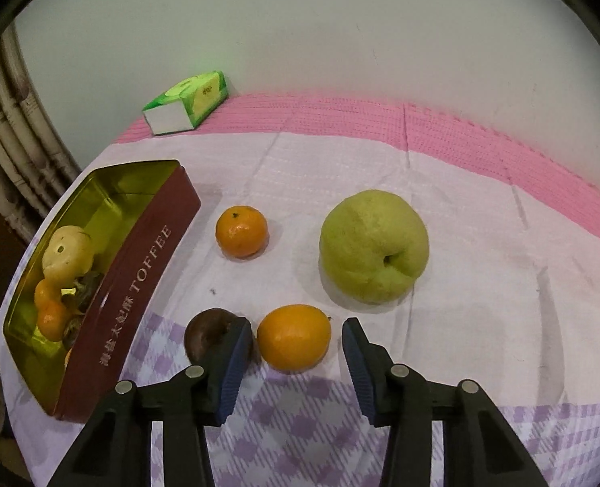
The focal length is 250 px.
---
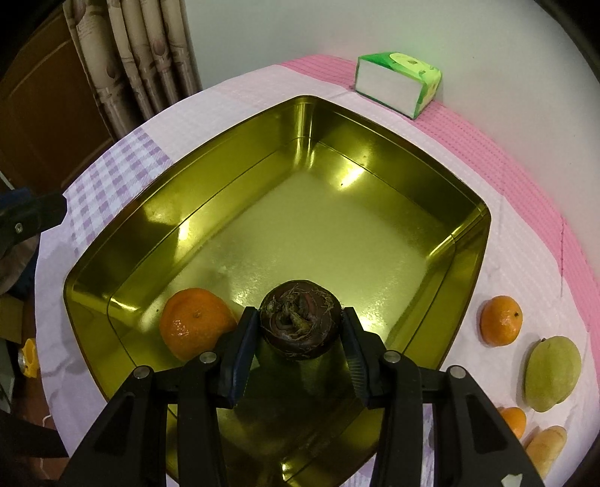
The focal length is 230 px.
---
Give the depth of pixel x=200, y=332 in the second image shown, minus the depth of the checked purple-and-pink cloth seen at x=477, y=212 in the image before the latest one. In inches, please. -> -3.7 inches
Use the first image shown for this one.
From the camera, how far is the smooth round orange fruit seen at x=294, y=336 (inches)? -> ~4.6 inches
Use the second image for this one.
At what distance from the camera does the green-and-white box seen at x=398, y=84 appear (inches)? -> ~8.3 inches
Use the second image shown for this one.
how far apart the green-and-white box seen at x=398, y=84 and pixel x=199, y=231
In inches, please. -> ~11.1 inches
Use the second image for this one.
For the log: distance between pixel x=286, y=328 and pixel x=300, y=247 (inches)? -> ~2.5 inches
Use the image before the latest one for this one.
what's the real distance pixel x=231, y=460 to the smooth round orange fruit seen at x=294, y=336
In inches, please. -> ~3.6 inches
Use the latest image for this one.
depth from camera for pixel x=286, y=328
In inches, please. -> ~4.0 inches
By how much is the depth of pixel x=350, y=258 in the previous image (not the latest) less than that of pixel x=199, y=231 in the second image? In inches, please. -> 1.2 inches
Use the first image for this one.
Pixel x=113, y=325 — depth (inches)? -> ~5.1 inches
